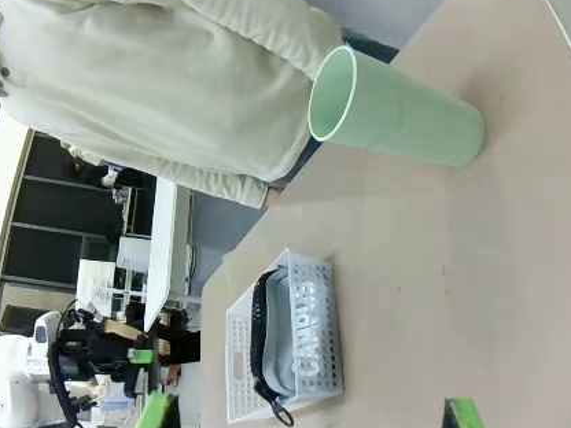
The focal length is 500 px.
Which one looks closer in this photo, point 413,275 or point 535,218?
point 535,218

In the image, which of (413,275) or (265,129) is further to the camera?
(265,129)

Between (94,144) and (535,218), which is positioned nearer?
(535,218)

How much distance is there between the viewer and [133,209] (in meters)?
4.850

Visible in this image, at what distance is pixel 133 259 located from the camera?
4.455 meters

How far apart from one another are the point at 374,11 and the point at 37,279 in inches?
167.07

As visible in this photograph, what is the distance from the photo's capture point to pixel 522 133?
1.282ft

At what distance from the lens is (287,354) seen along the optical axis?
1.943 ft

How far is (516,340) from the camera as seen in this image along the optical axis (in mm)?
362

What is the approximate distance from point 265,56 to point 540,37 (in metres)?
0.443

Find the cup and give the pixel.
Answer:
(397,113)

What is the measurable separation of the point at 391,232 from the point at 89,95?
1.609ft

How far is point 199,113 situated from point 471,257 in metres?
0.481

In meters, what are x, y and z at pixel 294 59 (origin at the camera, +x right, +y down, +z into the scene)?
(0.013, -0.220, 0.689)

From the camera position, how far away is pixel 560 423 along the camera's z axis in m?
0.303

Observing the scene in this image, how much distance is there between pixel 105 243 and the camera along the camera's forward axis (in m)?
4.964

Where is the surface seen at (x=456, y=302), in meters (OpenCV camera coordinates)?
(0.157, 0.079, 0.436)

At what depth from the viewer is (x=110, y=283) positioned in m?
4.370
